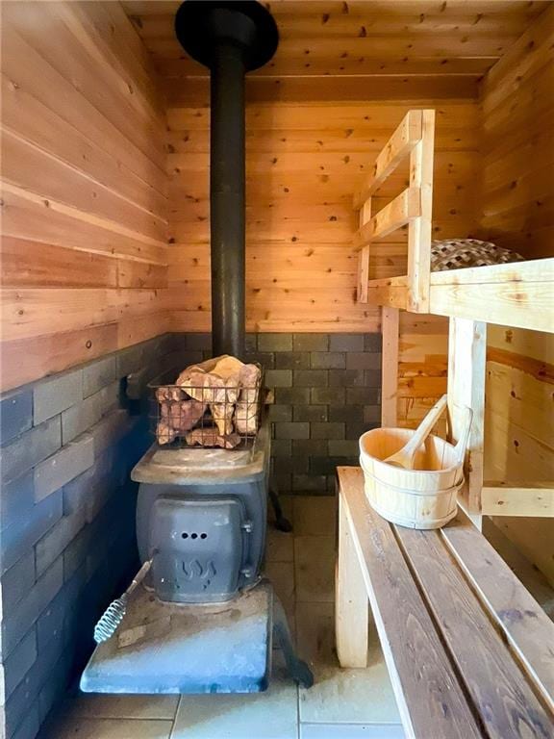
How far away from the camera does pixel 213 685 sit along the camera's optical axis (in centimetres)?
115

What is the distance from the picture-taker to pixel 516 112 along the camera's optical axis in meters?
2.07

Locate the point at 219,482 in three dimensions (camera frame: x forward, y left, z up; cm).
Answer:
(133, 15, -30)

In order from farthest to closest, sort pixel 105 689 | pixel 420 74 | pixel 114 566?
pixel 420 74 > pixel 114 566 > pixel 105 689

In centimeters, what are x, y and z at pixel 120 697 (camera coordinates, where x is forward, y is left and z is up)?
(134, 42, -89)

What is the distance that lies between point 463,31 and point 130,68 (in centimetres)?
133

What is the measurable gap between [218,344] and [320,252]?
2.70ft

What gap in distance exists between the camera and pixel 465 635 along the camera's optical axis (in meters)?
0.86

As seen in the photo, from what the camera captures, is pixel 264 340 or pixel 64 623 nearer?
pixel 64 623

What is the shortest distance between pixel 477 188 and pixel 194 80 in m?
1.45

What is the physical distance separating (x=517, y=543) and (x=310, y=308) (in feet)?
4.60

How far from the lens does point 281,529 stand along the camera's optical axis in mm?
2201

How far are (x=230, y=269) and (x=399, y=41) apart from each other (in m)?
1.18

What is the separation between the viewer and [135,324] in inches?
75.8

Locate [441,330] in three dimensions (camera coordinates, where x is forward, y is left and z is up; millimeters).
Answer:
(2512, -841, 199)

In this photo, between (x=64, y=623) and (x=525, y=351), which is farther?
(x=525, y=351)

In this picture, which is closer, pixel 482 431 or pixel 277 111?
pixel 482 431

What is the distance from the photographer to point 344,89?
2.37 metres

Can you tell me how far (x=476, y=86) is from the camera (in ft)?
7.81

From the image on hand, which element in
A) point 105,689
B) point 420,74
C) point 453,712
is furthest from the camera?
point 420,74

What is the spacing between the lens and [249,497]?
1373 mm

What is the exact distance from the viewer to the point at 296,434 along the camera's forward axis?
2.55 meters

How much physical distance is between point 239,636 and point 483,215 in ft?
6.92
